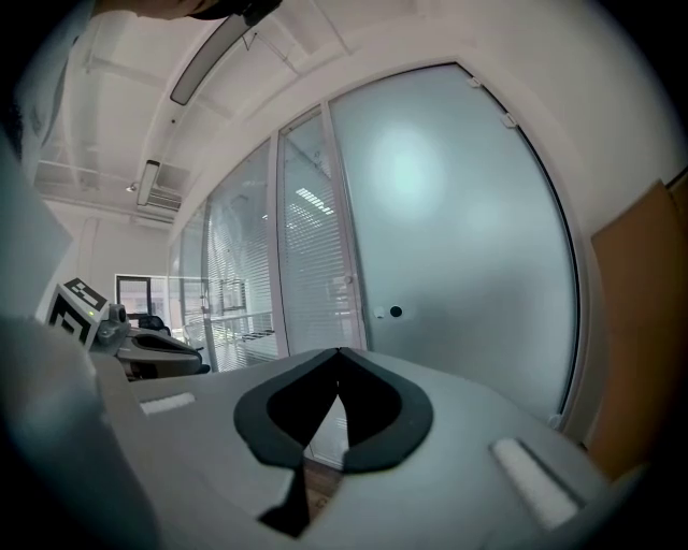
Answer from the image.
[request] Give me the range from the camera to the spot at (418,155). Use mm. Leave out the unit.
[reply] 538
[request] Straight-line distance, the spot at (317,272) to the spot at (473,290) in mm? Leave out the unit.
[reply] 597
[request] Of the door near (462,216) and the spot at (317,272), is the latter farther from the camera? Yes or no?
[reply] Yes.
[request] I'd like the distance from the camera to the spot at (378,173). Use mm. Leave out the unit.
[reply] 612
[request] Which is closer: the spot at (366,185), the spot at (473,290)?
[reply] spot at (473,290)
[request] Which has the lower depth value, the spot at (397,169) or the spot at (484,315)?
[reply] spot at (484,315)
